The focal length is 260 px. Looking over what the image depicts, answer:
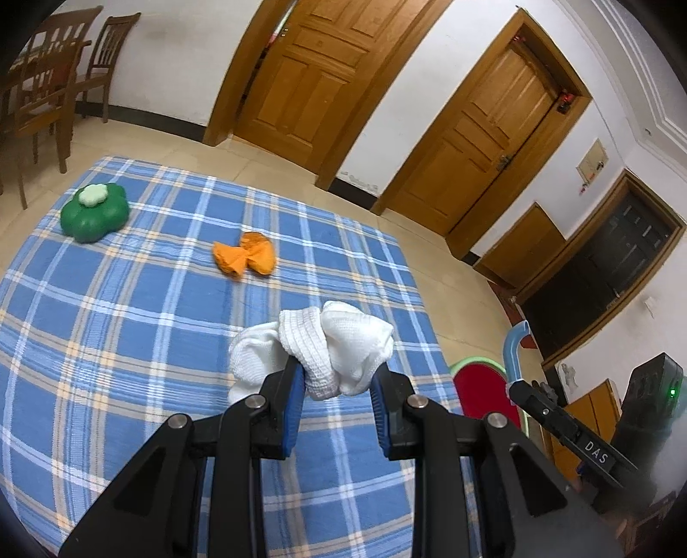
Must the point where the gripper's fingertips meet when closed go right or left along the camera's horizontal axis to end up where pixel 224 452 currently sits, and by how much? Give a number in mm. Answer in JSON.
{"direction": "left", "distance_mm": 28}

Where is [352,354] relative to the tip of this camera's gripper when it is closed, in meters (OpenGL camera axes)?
(0.005, 0.007, 0.030)

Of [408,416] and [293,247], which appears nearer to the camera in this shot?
[408,416]

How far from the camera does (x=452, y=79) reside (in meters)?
1.174

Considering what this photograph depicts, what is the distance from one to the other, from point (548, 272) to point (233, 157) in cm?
305.5

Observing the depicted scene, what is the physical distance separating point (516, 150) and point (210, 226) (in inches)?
96.48

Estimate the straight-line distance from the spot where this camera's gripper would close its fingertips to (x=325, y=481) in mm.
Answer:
132

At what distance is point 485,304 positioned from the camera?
194.0cm

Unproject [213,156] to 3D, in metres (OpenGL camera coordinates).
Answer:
(-0.831, 0.833, -1.435)

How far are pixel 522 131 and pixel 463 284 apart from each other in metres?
1.463

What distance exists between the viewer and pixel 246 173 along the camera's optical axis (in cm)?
147.4

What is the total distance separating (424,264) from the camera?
70.53 inches

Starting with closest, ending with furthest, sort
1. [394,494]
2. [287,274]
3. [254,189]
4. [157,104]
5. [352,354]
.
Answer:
[352,354] → [394,494] → [287,274] → [254,189] → [157,104]

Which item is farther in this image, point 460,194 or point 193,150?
point 460,194

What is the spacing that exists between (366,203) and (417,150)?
21.41 inches

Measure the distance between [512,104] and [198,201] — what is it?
2.310 meters

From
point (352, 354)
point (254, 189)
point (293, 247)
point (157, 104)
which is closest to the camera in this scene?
point (352, 354)

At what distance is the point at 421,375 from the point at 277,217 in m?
0.290

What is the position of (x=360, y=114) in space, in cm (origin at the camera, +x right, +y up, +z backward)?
(12.0, 106.6, -141.1)

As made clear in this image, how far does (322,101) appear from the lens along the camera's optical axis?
1537 millimetres

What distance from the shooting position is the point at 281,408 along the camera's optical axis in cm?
7.2

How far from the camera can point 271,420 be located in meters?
0.069

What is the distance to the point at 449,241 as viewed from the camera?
2.317m

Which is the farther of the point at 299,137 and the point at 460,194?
the point at 460,194

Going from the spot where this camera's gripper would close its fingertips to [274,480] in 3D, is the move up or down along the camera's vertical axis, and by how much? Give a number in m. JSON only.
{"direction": "down", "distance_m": 0.114}

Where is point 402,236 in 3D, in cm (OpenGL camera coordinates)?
(46.0, 35.5, -190.6)

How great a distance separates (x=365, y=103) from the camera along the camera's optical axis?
4.467 feet
